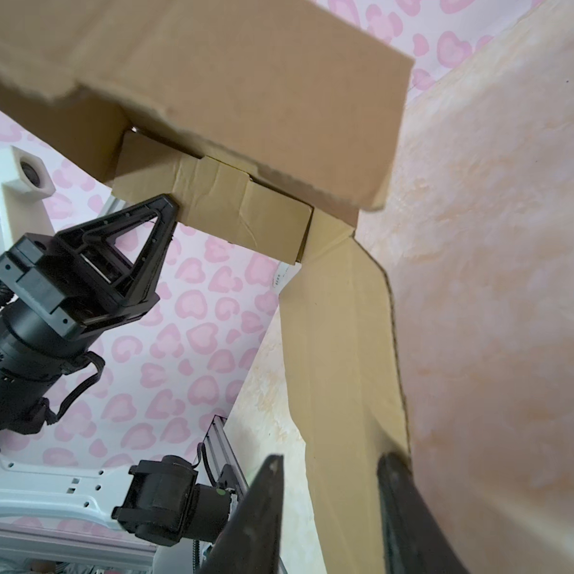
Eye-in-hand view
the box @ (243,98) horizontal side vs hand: Left.
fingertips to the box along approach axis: 1.3 centimeters.
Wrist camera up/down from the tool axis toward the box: Up.
